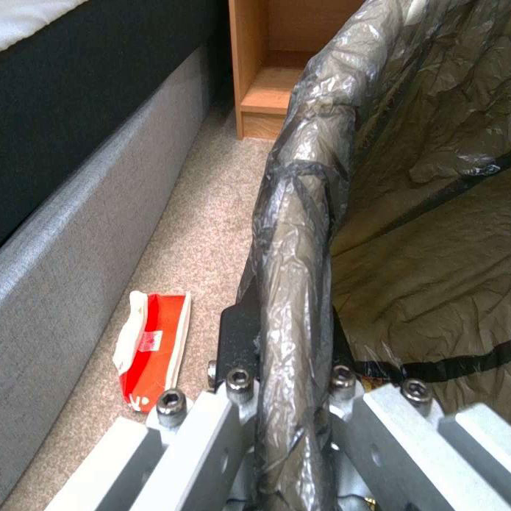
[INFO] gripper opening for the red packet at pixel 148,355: 10.1 cm
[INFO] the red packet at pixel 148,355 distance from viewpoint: 54.3 cm
